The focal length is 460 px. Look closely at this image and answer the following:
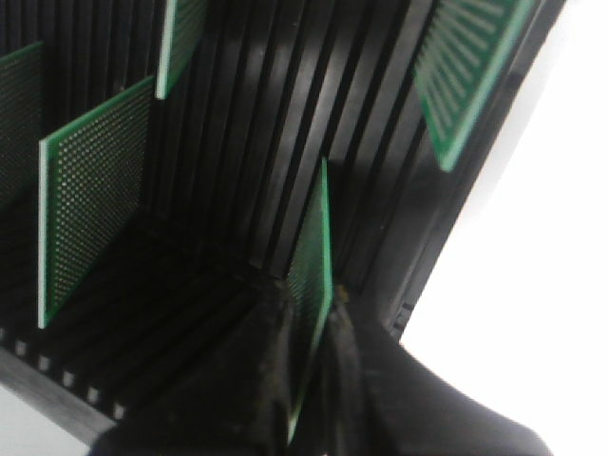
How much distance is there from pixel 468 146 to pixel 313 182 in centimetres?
5.5

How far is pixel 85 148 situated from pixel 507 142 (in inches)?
5.35

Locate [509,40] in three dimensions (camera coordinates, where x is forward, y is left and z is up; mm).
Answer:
(64, -28, 23)

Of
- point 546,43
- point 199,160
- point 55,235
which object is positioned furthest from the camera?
point 199,160

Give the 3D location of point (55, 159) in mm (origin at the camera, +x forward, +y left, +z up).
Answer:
(117, 62, 12)

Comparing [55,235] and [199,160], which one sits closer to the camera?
[55,235]

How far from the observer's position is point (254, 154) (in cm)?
17.4

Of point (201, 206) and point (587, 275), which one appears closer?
point (587, 275)

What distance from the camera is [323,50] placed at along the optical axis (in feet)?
0.493

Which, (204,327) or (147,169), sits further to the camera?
(147,169)

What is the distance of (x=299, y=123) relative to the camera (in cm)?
16.1

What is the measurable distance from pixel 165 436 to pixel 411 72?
12.2 cm

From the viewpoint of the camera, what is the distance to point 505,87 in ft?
0.468

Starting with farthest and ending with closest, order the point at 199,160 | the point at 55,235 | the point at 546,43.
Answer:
the point at 199,160 > the point at 546,43 > the point at 55,235

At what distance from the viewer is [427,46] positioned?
131 mm

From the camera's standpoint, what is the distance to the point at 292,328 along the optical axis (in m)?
0.101

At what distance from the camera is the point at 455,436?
5.6 cm

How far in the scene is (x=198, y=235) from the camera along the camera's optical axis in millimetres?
193

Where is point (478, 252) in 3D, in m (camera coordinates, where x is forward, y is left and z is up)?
(0.176, -0.065, -0.017)

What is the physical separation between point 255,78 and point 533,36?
0.089 m

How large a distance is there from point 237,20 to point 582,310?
0.157 meters

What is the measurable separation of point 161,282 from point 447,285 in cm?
11.0

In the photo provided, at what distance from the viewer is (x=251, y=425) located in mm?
57
